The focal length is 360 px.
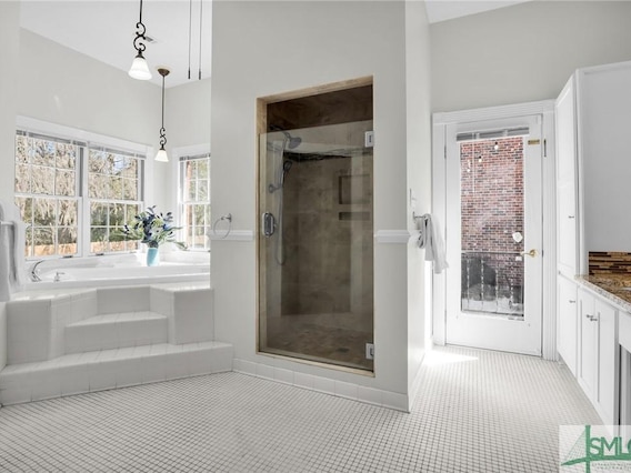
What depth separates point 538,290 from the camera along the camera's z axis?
3122 mm

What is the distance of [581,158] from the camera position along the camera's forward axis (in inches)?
91.5

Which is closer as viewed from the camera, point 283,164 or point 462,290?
point 283,164

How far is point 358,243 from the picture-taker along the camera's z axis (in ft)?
8.16

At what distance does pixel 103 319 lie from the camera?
2.75 metres

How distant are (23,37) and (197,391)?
3833 millimetres

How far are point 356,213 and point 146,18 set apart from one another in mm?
2887

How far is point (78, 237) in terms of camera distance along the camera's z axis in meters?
4.26

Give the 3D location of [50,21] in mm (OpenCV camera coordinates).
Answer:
(-2558, -2076, 3515)

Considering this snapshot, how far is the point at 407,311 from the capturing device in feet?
7.27

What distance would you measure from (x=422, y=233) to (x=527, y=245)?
1.26 meters

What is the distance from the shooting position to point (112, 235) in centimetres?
460

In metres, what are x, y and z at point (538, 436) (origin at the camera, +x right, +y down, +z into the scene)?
(1.18, 1.06, 1.91)

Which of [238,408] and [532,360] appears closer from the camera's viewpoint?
[238,408]

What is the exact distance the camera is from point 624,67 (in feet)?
7.32

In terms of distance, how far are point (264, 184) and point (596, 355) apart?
91.9 inches

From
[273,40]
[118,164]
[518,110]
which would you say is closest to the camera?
[273,40]

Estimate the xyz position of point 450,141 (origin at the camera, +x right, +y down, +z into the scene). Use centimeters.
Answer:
(126, -89, 337)

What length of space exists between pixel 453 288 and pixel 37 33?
16.0 ft

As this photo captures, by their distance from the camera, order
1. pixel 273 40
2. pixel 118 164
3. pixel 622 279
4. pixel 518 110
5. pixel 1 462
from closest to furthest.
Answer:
1. pixel 1 462
2. pixel 622 279
3. pixel 273 40
4. pixel 518 110
5. pixel 118 164

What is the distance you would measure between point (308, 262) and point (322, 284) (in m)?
0.20

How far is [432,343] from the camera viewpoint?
137 inches

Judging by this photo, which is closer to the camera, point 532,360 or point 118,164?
point 532,360
